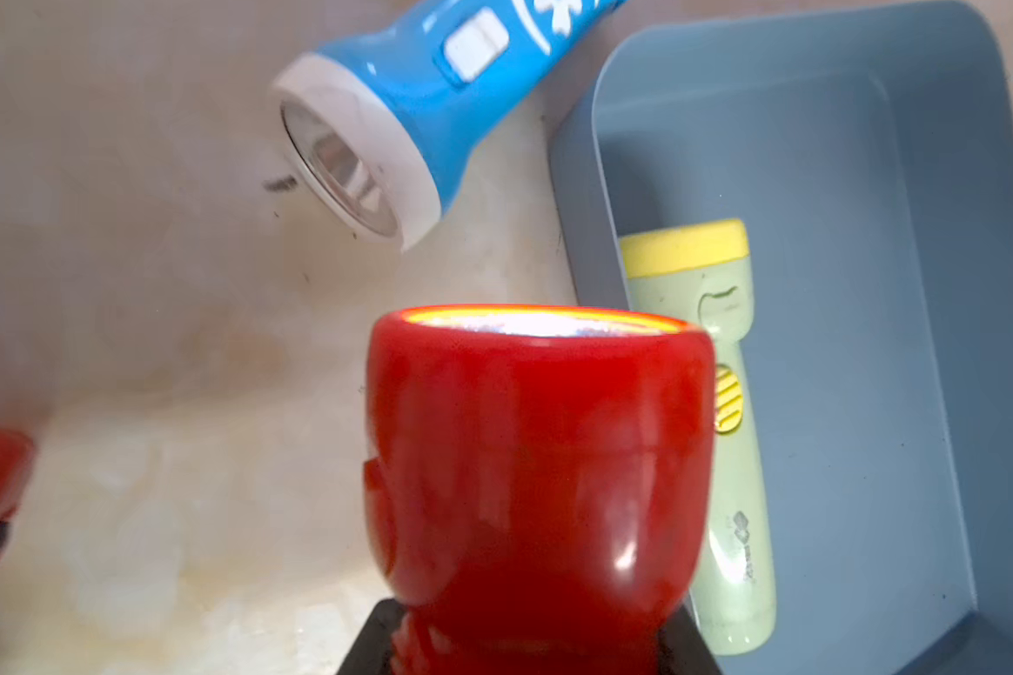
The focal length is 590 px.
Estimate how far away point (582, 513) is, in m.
0.06
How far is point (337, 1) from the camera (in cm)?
16.9
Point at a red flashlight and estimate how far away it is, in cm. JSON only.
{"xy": [538, 415], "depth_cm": 6.3}
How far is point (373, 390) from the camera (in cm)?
7.2
